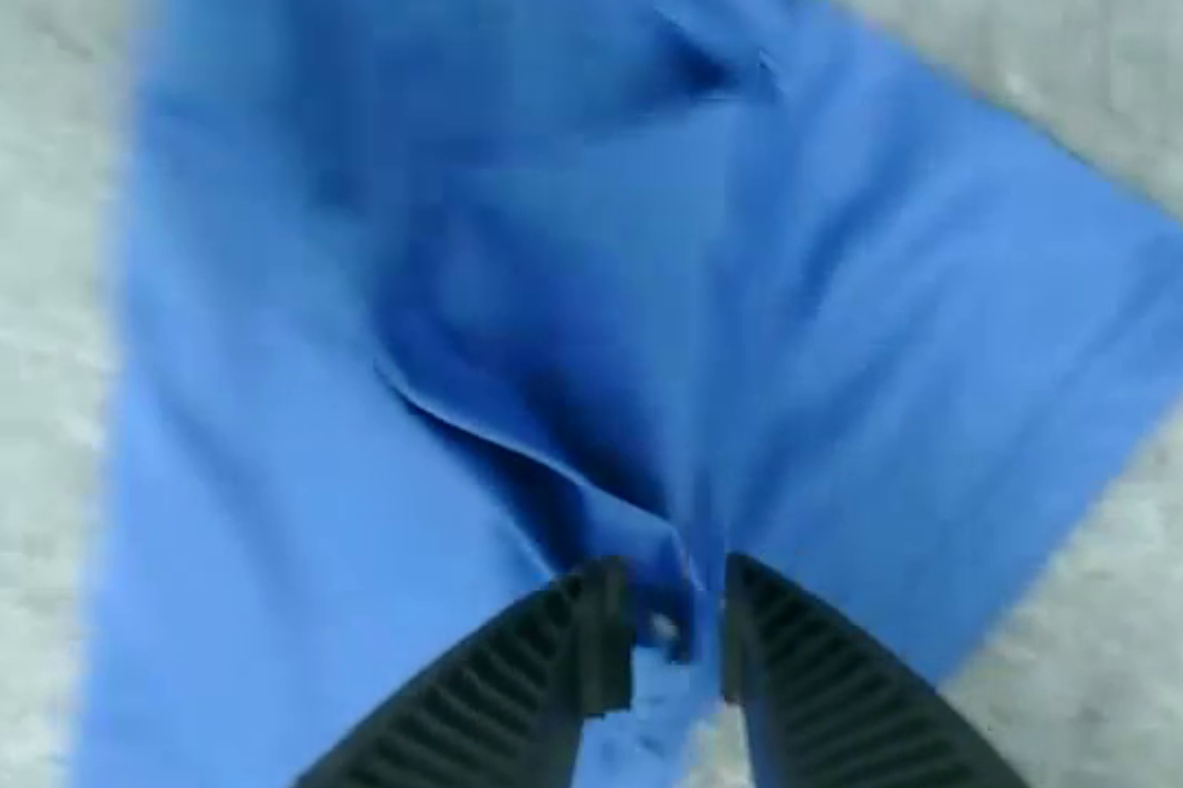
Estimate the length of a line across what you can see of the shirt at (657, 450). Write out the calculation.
Physical span ~ 20.1 cm
Edges: (113, 393), (1093, 496)
Span in pixels = sqrt((1093 - 113)**2 + (496 - 393)**2) = 985 px
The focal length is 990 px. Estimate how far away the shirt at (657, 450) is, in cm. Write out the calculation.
Distance from the camera = focal length * physical span / span in pixels = 990 * 20.1 / 985 = 20.2 cm
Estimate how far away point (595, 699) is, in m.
0.120
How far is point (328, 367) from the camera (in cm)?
20.0
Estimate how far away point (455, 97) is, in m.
0.185
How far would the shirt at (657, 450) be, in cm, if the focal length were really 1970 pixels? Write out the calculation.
Distance from the camera = focal length * physical span / span in pixels = 1970 * 20.1 / 985 = 40.2 cm
